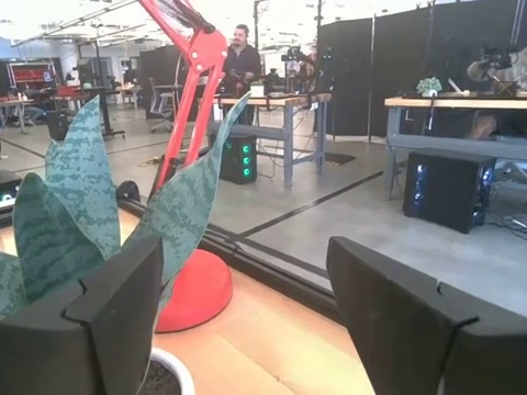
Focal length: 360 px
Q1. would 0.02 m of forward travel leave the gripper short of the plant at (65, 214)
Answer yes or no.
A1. Yes.

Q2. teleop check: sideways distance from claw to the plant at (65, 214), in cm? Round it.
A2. Left: 7 cm.

